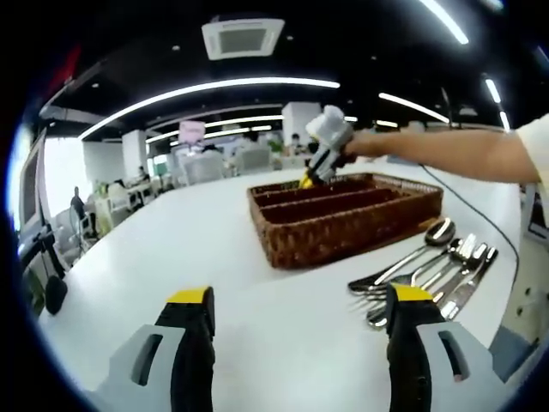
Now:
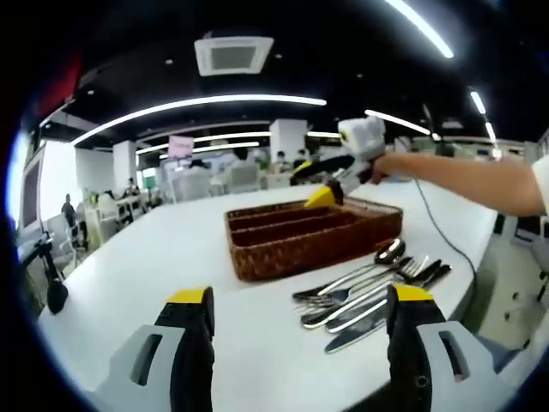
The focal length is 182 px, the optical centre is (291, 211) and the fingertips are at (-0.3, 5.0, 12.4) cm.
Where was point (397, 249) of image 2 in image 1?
[448, 229]
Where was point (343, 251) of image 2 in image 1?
[393, 230]
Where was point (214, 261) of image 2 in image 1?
[240, 246]
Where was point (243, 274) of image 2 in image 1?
[279, 260]
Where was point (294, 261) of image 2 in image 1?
[341, 242]
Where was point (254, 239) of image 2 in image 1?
[287, 217]
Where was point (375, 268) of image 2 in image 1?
[428, 250]
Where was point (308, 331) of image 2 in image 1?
[374, 330]
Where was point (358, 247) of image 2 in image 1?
[407, 226]
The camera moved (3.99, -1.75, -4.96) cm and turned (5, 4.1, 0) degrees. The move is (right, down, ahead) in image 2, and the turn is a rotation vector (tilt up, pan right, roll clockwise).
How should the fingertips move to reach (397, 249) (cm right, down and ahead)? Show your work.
Match in image 1: (448, 229)
Lens distortion: too large to triangulate
Depth by eye ≈ 23.9 cm
Right of the camera ≈ 16.1 cm
Down from the camera ≈ 5.7 cm
Offset = (right, down, depth) − fingertips = (16.1, 5.7, 23.9) − (-0.3, 5.0, 12.4) = (16.4, 0.7, 11.5) cm
Between the fingers? no
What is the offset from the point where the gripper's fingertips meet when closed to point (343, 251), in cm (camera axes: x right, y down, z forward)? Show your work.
Match in image 1: (393, 230)
Lens distortion: too large to triangulate
Depth by eye ≈ 28.0 cm
Right of the camera ≈ 8.4 cm
Down from the camera ≈ 6.3 cm
Offset = (right, down, depth) − fingertips = (8.4, 6.3, 28.0) − (-0.3, 5.0, 12.4) = (8.7, 1.3, 15.6) cm
Between the fingers? no
